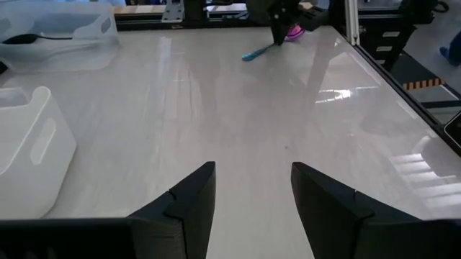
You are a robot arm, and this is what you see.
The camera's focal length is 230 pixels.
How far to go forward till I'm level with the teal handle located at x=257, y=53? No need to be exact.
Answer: In the pointing direction, the distance still to close between the jaws and the teal handle located at x=257, y=53 is 43 centimetres.
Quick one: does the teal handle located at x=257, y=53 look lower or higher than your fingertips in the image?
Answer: The teal handle located at x=257, y=53 is higher in the image.
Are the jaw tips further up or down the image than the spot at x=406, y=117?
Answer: The jaw tips are further down in the image.
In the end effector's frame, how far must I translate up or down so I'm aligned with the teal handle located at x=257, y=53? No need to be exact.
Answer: The TCP, moving up or down in the tool frame to center on the teal handle located at x=257, y=53, needs to go 4 centimetres up.
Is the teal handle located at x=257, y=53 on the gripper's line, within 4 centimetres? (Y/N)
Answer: N.
